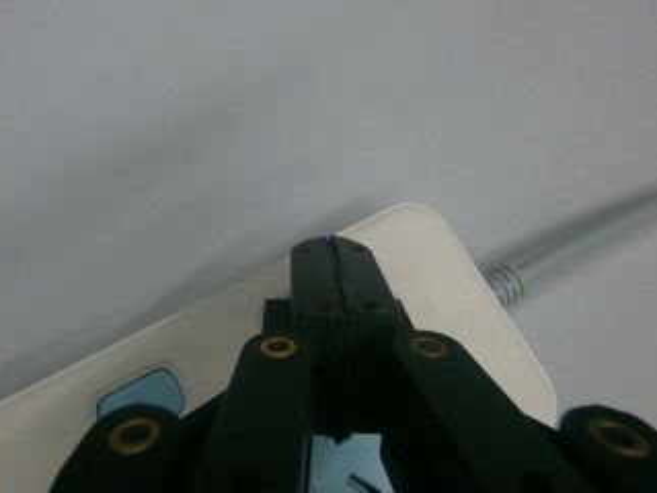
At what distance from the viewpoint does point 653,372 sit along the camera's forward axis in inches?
6.50

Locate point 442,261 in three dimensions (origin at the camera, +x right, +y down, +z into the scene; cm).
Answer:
(3.1, 0.4, 12.6)

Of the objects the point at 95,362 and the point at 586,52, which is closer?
the point at 95,362

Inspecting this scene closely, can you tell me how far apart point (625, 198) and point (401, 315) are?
5.73 inches

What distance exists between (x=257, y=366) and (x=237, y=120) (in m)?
0.114

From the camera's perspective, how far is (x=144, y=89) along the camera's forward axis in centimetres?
15.3

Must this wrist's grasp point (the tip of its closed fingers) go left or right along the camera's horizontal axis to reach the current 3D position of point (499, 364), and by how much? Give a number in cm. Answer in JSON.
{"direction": "right", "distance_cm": 4.6}

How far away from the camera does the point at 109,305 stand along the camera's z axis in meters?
0.130

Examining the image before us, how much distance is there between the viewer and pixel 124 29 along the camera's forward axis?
0.158 meters

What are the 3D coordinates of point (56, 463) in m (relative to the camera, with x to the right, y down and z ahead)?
(-0.057, 0.045, 0.088)

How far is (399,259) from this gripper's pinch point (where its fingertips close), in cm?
2.2

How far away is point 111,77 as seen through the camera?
0.151m

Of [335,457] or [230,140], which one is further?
[230,140]

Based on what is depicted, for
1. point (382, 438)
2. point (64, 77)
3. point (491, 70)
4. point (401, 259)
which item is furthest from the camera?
point (491, 70)

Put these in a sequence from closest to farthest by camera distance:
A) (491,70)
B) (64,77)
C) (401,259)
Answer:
1. (401,259)
2. (64,77)
3. (491,70)

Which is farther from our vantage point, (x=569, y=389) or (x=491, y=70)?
(x=491, y=70)

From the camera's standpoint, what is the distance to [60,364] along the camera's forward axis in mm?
121

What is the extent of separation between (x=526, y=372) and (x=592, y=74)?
0.149m

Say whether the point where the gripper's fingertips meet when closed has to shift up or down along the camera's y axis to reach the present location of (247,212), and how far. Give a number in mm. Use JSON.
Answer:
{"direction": "up", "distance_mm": 19}

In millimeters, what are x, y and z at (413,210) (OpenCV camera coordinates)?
(24, -10, 129)

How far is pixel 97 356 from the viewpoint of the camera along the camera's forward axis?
96 mm

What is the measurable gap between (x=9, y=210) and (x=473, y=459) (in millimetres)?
144

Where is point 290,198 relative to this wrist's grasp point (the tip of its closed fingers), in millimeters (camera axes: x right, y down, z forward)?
(-12, -24, 40)

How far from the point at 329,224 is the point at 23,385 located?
0.105 m

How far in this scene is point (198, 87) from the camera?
0.158 m

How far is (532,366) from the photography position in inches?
4.86

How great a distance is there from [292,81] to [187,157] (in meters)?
0.051
